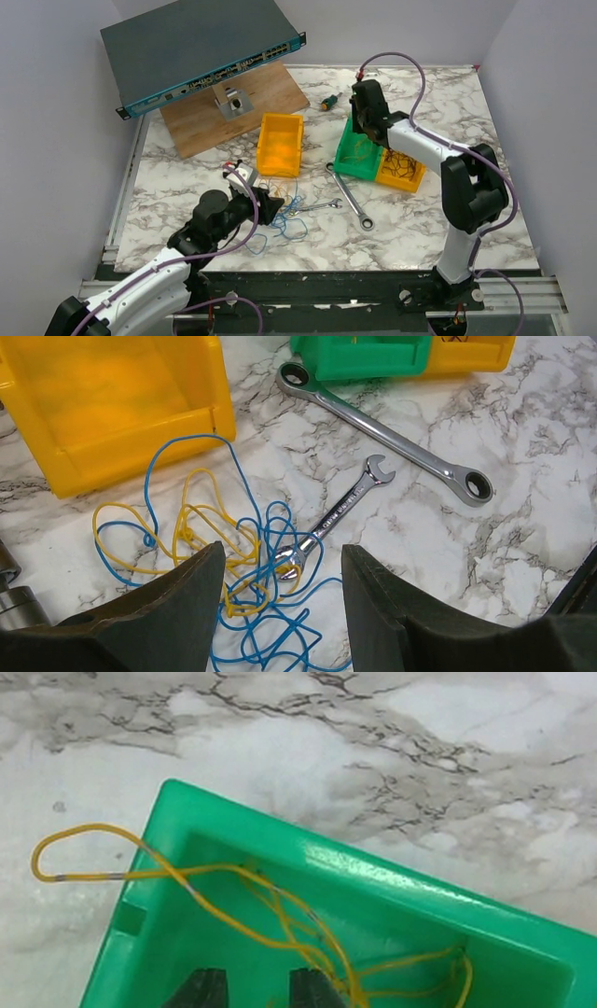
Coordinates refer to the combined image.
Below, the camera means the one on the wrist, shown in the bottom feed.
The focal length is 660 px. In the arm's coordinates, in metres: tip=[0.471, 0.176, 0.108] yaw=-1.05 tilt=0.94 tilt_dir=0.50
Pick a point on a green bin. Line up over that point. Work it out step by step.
Green bin: pixel (528, 937)
Spot straight below the gripper: (260, 969)
Error right in the image ~ 0.067 m
Error up in the image ~ 0.010 m
Image right, in the arm's axes = (cos(yaw), sin(yaw)) = (cos(-1.05), sin(-1.05)) = (0.498, -0.867)
Image up, in the arm's axes = (-sin(yaw), cos(yaw)) = (0.867, 0.498)
Move = error right * image right + error up * image up = 0.067 * (0.498, -0.867) + 0.010 * (0.867, 0.498) = (0.042, -0.053) m
Goal = tip + move = (0.471, 0.176) + (0.042, -0.053) = (0.513, 0.123) m
Distance to move = sqrt(0.042**2 + (-0.053)**2) = 0.068 m
Lined up before moving (within 0.02 m)? 0.068 >= 0.02, so no
